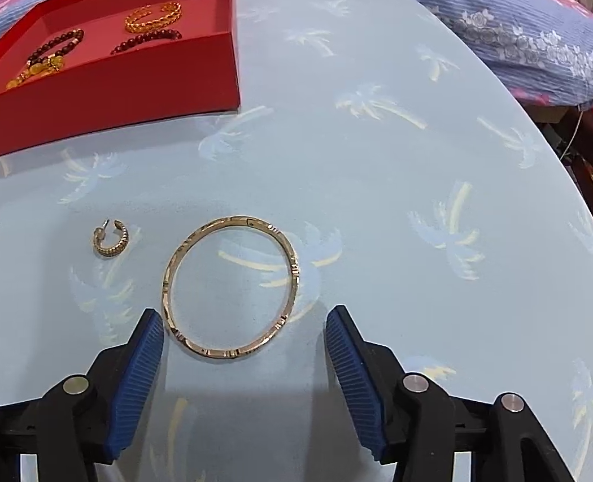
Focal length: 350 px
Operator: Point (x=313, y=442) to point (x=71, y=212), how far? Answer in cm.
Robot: 16 cm
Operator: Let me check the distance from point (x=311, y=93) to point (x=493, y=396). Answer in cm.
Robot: 19 cm
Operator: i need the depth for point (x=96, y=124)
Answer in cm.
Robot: 18 cm
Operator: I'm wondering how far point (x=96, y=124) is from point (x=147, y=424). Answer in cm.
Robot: 17 cm
